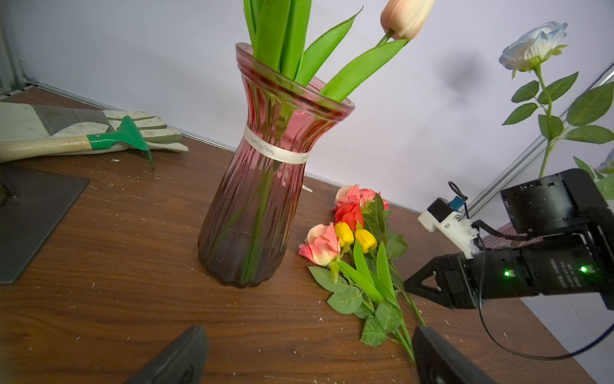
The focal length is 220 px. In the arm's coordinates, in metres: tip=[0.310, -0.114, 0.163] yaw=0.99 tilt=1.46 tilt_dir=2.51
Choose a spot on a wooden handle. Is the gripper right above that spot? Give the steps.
Wooden handle: pixel (67, 143)
Spot straight below the gripper: below the picture
Offset right in the picture ≈ -0.278 m
Offset up in the picture ≈ 0.217 m
Picture right, in the arm's axes = (cos(yaw), sin(yaw)) = (cos(0.99), sin(0.99)) = (0.549, 0.836)
Picture up, in the arm's axes = (-sin(yaw), cos(yaw)) = (-0.836, 0.549)
Move = offset right × picture right + offset up × picture up = -0.278 × (0.549, 0.836) + 0.217 × (-0.836, 0.549) = (-0.334, -0.113) m
Goal = tip + move = (0.310, -0.114) + (-0.334, -0.113) = (-0.024, -0.227) m
Length of the move = √((-0.334)² + (-0.113)²) = 0.353 m
Lined up (within 0.02 m)? 0.353 ≥ 0.02, so no
